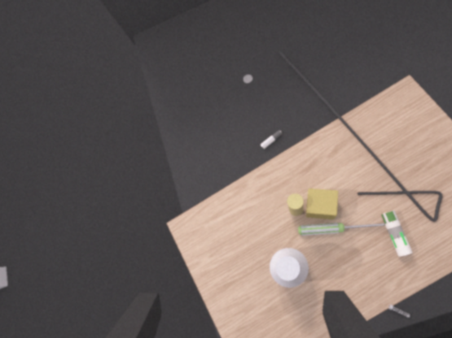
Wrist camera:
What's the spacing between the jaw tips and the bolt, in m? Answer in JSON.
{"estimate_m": 0.418}
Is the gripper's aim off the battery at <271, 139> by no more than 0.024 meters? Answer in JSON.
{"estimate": false}
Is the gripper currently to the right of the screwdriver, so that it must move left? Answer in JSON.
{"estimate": false}
